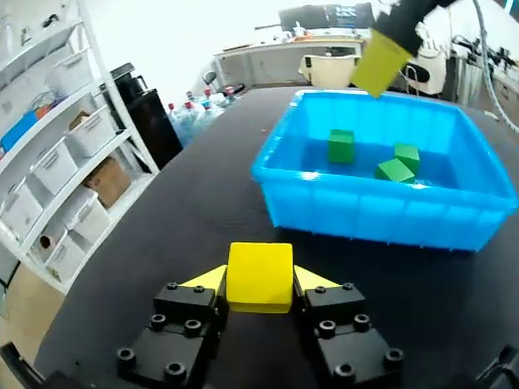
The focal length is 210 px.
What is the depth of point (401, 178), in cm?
16.3
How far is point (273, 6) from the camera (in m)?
2.138
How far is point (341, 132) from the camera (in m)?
0.234
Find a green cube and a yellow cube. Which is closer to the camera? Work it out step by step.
Green cube: pixel (342, 138), depth ≈ 22.4 cm
Yellow cube: pixel (260, 267), depth ≈ 10.2 cm
Depths: 10.2 < 22.4
Closer to the camera: yellow cube
